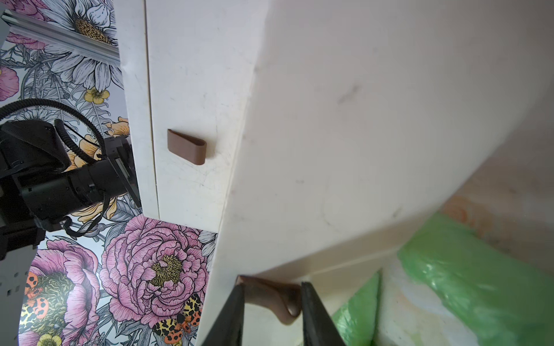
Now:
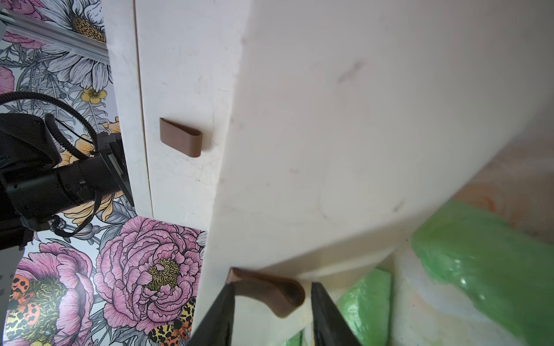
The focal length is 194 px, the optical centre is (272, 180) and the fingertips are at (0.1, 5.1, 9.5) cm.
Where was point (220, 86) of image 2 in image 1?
[223, 102]
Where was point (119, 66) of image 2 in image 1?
[131, 83]
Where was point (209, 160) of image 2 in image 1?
[213, 167]
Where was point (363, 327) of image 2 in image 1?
[352, 321]
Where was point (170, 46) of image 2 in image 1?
[178, 66]
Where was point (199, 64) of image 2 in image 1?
[204, 82]
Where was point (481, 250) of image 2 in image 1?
[451, 256]
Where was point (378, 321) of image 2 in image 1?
[366, 316]
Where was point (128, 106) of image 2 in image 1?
[139, 118]
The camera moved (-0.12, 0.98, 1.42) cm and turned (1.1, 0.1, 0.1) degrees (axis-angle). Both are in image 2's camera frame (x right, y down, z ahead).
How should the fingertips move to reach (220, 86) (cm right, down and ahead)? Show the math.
In image 1: (223, 102)
Lens distortion: small
With the camera's turn undone = (223, 102) rotated by (-1.1, -0.1, -0.1) degrees = (223, 106)
Shift in y = 106 - 86 = 20 px
Pixels from centre = 106 - 180 = -74 px
Depth = (focal length * move down - pixels from centre * move ahead) / shift = (194 * 0.98 - (-74) * 1.42) / 20 = (190.12 - (-105.08)) / 20 = 295.2 / 20 = 14.8 cm
Right of the camera ~ -4.0 cm
Down from the camera ~ -6.7 cm
Offset = (right, down, depth) - fingertips = (-4.0, -6.7, 14.8) - (0.1, 5.1, 9.5) = (-4.1, -11.8, 5.3) cm
If I closed now, would that point be between the fingertips? no
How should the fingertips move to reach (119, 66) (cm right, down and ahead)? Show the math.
In image 1: (131, 83)
Lens distortion: small
With the camera's turn undone = (131, 83) rotated by (-1.1, -0.1, -0.1) degrees = (132, 88)
Shift in y = 88 - 66 = 22 px
Pixels from centre = 88 - 180 = -92 px
Depth = (focal length * move down - pixels from centre * move ahead) / shift = (194 * 0.98 - (-92) * 1.42) / 22 = (190.12 - (-130.64)) / 22 = 320.76 / 22 = 14.6 cm
Right of the camera ~ -11.5 cm
Down from the camera ~ -8.1 cm
Offset = (right, down, depth) - fingertips = (-11.5, -8.1, 14.6) - (0.1, 5.1, 9.5) = (-11.6, -13.2, 5.1) cm
If I closed now, would that point be between the fingertips? no
